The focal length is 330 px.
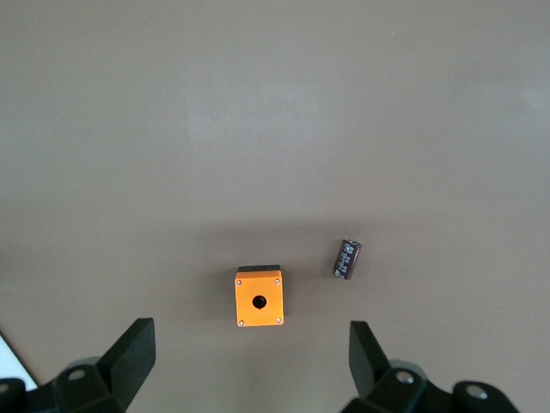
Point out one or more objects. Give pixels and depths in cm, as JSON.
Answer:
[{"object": "small dark cylinder", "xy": [348, 258], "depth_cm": 54.3}, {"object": "orange cube", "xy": [259, 298], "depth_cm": 52.0}]

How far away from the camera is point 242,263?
1.858 feet

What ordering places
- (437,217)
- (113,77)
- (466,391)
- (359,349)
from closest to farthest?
(466,391) → (359,349) → (113,77) → (437,217)

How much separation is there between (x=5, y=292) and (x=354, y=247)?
1.954 feet

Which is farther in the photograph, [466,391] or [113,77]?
[113,77]

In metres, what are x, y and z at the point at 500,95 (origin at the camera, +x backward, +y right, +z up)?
(-0.536, 0.364, 0.182)

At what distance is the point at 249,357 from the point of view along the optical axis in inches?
23.29

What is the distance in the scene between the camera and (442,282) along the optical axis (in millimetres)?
580

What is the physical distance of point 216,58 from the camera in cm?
51.7

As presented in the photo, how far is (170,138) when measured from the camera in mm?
533

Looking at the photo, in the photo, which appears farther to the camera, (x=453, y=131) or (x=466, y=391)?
(x=453, y=131)

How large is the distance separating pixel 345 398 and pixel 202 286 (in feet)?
1.106

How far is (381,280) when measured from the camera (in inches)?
22.72

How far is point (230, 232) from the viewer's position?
0.558m

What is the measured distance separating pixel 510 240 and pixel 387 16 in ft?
1.408

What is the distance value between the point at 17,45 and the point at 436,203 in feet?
2.334

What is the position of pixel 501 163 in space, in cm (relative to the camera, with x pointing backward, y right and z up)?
(-55.2, 37.6, 7.5)

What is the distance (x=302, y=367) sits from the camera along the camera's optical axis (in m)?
0.597
